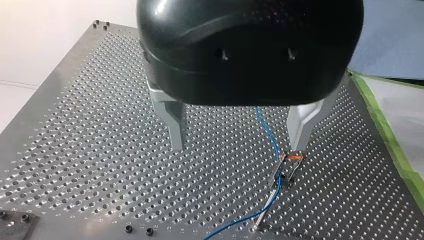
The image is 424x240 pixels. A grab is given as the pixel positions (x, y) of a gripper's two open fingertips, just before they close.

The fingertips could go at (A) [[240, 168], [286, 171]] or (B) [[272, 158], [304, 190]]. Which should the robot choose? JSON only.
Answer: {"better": "B", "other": "finger_hits_object"}

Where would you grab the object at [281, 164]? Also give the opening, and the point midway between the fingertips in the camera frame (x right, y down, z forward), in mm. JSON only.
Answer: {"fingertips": [[264, 172], [305, 173]], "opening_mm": 58, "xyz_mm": [92, 58, 400]}

